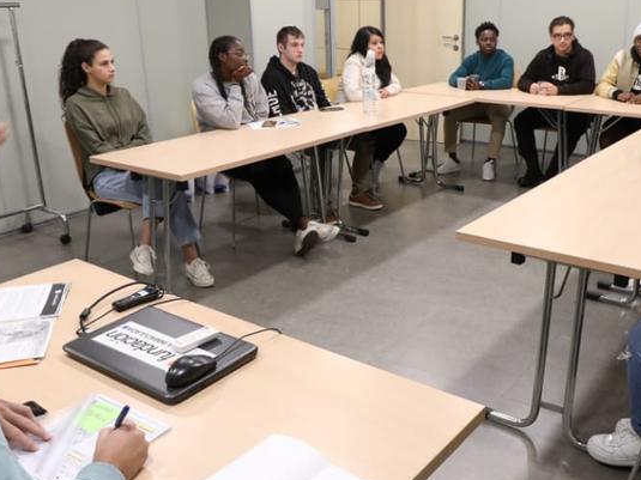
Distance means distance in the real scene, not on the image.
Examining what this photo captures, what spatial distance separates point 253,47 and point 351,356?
10.4 ft

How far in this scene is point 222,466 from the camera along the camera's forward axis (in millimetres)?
1199

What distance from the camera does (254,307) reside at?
3.58 metres

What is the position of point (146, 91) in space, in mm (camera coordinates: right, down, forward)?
(-1265, -1099, 5314)

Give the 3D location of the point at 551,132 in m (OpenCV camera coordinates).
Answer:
(2.08, -0.97, 6.20)

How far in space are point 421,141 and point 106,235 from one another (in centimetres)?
253

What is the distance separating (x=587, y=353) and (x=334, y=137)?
1.75m

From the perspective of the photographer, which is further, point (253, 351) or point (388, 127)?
point (388, 127)

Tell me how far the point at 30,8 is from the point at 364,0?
11.4 ft

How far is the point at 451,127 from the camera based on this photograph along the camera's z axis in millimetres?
6091

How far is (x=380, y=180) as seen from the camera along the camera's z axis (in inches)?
231

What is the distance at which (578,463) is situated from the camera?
2.28m

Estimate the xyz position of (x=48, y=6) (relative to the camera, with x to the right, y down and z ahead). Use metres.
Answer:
(-1.73, -1.50, 4.65)

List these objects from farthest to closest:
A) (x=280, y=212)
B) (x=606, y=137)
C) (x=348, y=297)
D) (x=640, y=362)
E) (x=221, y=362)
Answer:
1. (x=606, y=137)
2. (x=280, y=212)
3. (x=348, y=297)
4. (x=640, y=362)
5. (x=221, y=362)

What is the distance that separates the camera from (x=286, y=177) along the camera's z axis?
4.30 m

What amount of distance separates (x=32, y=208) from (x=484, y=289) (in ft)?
9.62

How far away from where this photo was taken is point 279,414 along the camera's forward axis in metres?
1.33

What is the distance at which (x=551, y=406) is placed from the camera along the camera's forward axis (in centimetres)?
258

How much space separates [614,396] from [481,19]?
4.80m

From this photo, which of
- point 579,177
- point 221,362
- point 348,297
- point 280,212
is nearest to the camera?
point 221,362

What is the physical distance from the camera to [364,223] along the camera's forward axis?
190 inches

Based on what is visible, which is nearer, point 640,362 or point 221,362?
point 221,362

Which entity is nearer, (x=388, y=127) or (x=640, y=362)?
(x=640, y=362)
